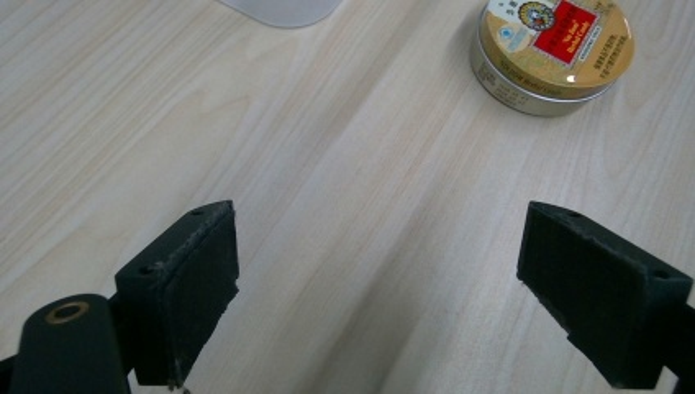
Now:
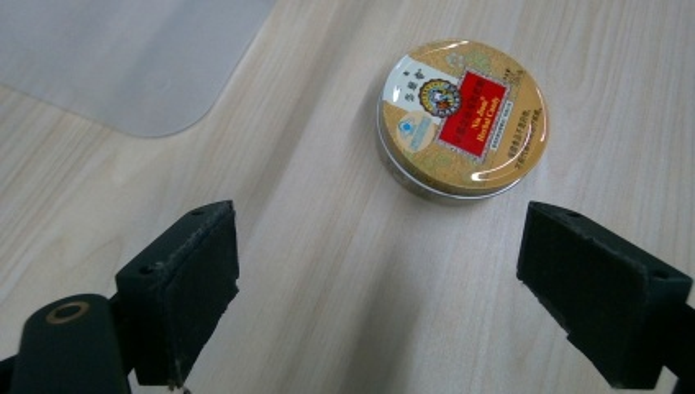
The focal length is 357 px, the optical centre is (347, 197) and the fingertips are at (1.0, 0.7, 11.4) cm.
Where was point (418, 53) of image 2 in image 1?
out of view
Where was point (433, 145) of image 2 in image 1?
[528, 49]
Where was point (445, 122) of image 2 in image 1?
[539, 34]
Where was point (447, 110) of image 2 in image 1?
[542, 26]
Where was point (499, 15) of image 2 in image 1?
out of view
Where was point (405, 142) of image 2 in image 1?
[504, 44]
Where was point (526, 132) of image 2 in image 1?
[613, 51]
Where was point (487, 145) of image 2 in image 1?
[576, 56]
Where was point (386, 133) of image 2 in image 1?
[487, 36]
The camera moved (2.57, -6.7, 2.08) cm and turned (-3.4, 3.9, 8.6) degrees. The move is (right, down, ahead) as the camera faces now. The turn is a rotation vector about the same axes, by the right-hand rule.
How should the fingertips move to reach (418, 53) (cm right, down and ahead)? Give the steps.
In image 1: out of view, so can't triangulate
Estimated depth ≈ 15.3 cm
Right of the camera = (x - centre x) · depth / focal length = (418 - 347) · 15.3 / 357 = 3.0 cm
Down from the camera = (y - centre y) · depth / focal length = (53 - 197) · 15.3 / 357 = -6.2 cm
Offset = (right, down, depth) - fingertips = (3.0, -6.2, 15.3) - (1.0, 0.7, 11.4) = (2.0, -6.9, 3.9) cm
Between the fingers? no
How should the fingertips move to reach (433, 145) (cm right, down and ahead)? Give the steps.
In image 1: (528, 49)
Lens distortion: small
With the camera's turn undone = (528, 49) rotated by (3.4, -3.9, -8.6) degrees = (478, 5)
Shift in y = 5 - 145 = -140 px
Pixels from centre = 5 - 197 = -192 px
Depth = (focal length · move down - pixels from centre · move ahead) / shift = (357 · (-6.7) - (-192) · 2.08) / (-140) = (-2391.9 - (-399.36)) / (-140) = -1992.54 / (-140) = 14.2 cm
Right of the camera = (x - centre x) · depth / focal length = (433 - 347) · 14.2 / 357 = 3.4 cm
Down from the camera = (y - centre y) · depth / focal length = (145 - 197) · 14.2 / 357 = -2.1 cm
Offset = (right, down, depth) - fingertips = (3.4, -2.1, 14.2) - (1.0, 0.7, 11.4) = (2.4, -2.8, 2.8) cm
Between the fingers? no
